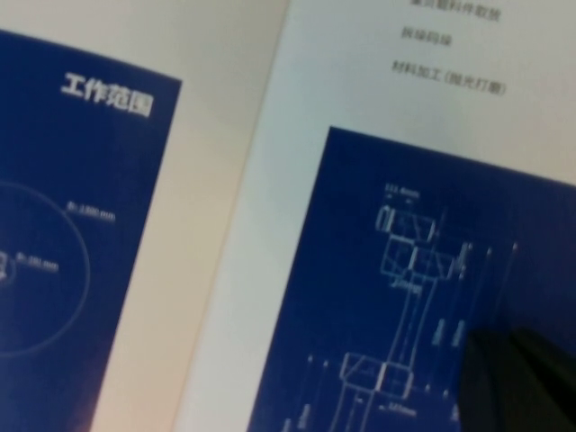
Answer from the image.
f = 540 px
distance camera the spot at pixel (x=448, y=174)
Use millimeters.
115 mm, roughly.
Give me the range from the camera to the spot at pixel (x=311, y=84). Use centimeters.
About 11.6 cm.
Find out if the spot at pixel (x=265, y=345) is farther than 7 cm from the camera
yes
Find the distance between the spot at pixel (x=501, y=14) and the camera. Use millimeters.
Depth: 113 mm.
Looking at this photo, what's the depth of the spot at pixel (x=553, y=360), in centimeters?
Around 10.1 cm.
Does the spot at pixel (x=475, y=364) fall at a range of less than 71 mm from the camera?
no
